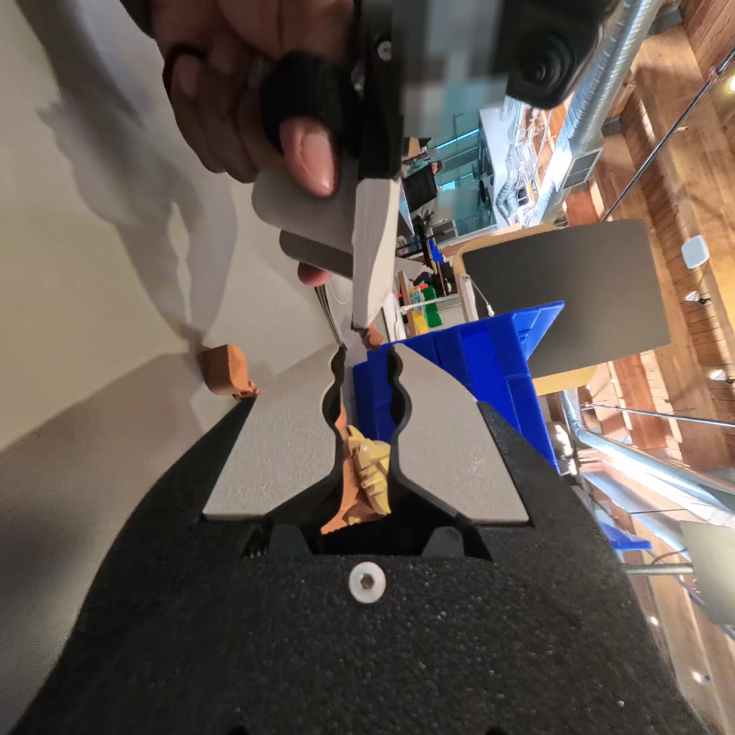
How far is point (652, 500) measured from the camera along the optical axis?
4.052 m

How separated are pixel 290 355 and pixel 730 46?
447.4 cm

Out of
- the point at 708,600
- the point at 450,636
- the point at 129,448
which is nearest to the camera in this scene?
the point at 450,636

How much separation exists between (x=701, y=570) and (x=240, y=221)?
0.919 m

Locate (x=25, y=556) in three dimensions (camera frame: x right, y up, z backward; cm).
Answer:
(-9.7, -5.4, -8.8)

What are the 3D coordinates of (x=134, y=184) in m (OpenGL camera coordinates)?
(-0.111, 0.087, -0.147)

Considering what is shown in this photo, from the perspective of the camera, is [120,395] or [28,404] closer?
[28,404]

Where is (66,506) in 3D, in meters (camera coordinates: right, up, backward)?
(-0.096, -0.044, -0.098)

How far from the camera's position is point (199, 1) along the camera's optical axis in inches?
4.72

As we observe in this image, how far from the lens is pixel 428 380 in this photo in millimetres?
104

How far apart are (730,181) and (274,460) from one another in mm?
4365

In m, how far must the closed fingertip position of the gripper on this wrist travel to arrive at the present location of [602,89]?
4.358

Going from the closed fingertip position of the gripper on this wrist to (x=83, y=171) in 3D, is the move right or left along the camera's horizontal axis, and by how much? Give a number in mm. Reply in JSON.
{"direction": "left", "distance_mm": 116}

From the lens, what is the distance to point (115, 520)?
11.0cm

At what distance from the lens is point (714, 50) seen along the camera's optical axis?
101.63 inches

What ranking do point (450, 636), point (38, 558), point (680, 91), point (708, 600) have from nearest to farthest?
point (450, 636) → point (38, 558) → point (708, 600) → point (680, 91)

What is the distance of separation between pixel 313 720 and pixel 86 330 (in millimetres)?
137

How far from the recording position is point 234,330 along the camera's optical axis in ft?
0.621

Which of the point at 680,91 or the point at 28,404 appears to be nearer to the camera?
the point at 28,404

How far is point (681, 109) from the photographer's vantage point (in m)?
2.764

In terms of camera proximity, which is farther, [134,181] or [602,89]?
[602,89]

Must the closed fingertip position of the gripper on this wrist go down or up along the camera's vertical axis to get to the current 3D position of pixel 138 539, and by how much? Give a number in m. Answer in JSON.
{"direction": "down", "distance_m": 0.041}

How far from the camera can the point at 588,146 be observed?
3.501 meters

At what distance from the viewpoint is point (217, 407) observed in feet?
0.537

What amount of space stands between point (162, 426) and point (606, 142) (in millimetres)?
5888

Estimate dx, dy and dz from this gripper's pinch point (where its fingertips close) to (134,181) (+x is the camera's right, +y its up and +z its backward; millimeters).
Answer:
(-110, 80, -3)

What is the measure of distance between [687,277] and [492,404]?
4859 millimetres
